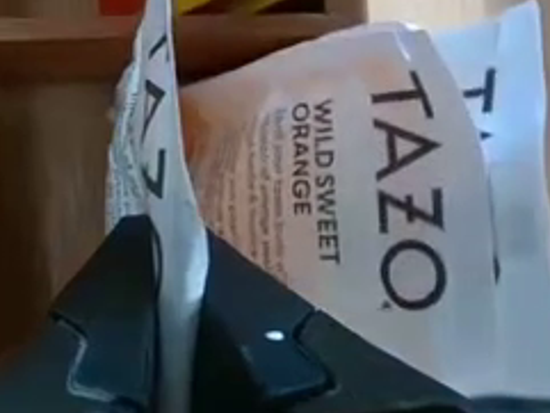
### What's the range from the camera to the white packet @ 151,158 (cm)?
around 9.3 centimeters

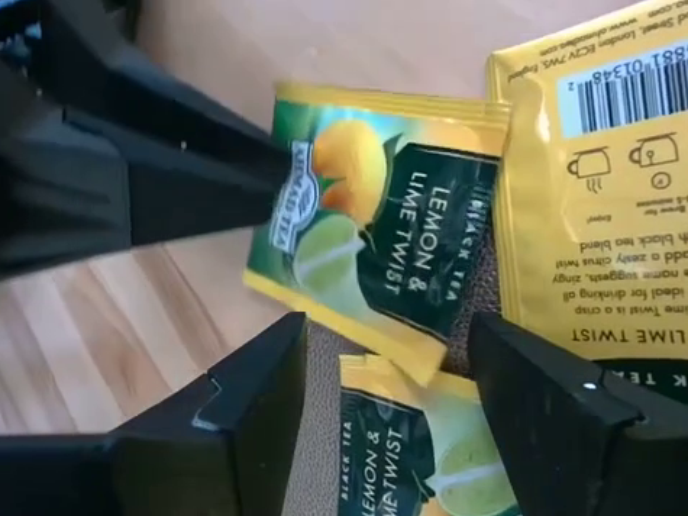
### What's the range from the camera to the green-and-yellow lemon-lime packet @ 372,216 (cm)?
around 12.6 centimeters

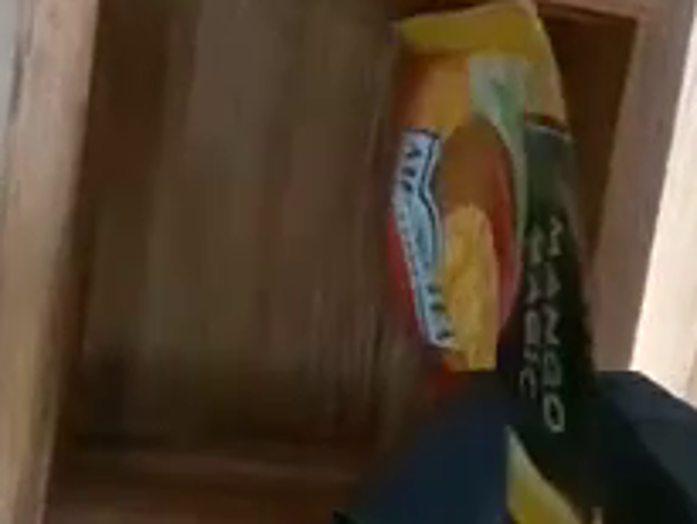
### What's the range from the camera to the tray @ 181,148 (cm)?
around 17.6 centimeters

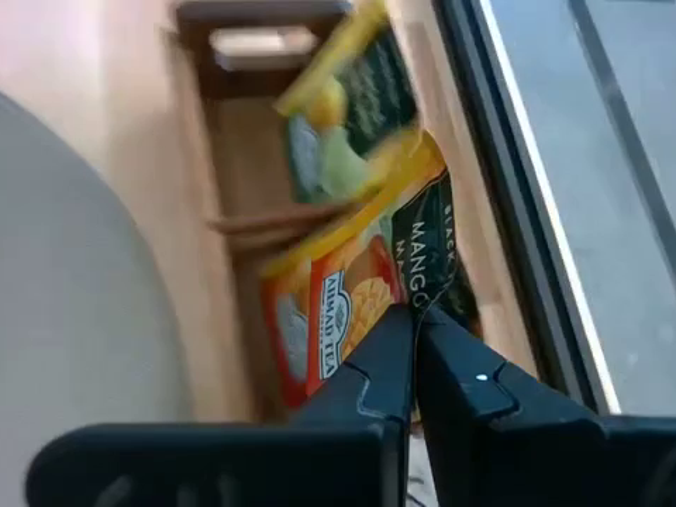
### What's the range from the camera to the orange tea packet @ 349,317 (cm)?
around 13.0 centimeters

